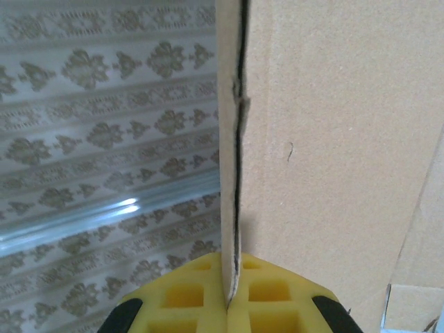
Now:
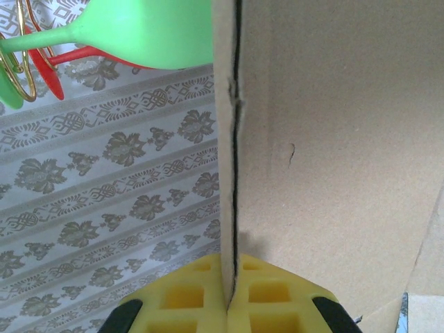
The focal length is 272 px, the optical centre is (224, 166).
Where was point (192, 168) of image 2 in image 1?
[149, 29]
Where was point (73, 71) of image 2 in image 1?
out of view
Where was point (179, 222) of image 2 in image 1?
[126, 101]
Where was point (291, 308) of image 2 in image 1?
on the gripper
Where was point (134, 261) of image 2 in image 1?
[66, 140]
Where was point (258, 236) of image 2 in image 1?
moved
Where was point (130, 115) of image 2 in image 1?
out of view
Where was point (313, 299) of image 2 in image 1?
on the gripper
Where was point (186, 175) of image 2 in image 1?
[141, 37]
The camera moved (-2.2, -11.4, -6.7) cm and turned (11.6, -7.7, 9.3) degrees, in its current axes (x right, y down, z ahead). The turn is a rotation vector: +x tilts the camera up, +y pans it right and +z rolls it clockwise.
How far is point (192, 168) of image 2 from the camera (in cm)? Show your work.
In image 1: (149, 29)
Lens distortion: small
Corrected for the turn = (149, 29) rotated by (-11.6, 7.7, -9.3) degrees = (176, 105)
Shift in y = 105 - 168 = -63 px
Pixels from centre = 105 - 166 = -61 px
Depth = (focal length * move down - pixels from centre * move ahead) / shift = (272 * (-11.4) - (-61) * (-6.7)) / (-63) = (-3100.8 - 408.7) / (-63) = -3509.5 / (-63) = 55.7 cm
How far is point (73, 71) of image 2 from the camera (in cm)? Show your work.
In image 1: out of view, so can't triangulate
Depth ~ 38.0 cm
